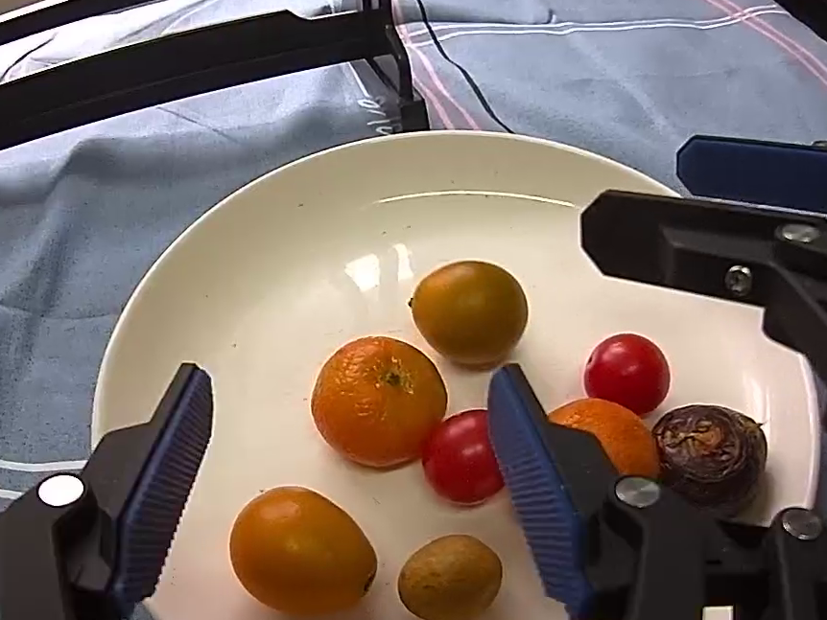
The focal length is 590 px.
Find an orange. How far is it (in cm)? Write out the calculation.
Location: (381, 398)
Edges: (342, 454), (412, 346)
Span in the image = √((412 − 342)² + (454 − 346)²) = 129 px
True span ≈ 4.1 cm
Distance from the camera = focal length × true span ÷ span in the image = 590 × 4.1 ÷ 129 = 18.8 cm
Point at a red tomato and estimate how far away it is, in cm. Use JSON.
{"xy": [626, 368], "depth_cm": 17.8}
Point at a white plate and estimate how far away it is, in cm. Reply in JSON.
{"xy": [317, 255], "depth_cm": 26.0}
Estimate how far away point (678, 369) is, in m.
0.200
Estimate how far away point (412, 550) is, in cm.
16.4
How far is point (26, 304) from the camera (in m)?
0.250
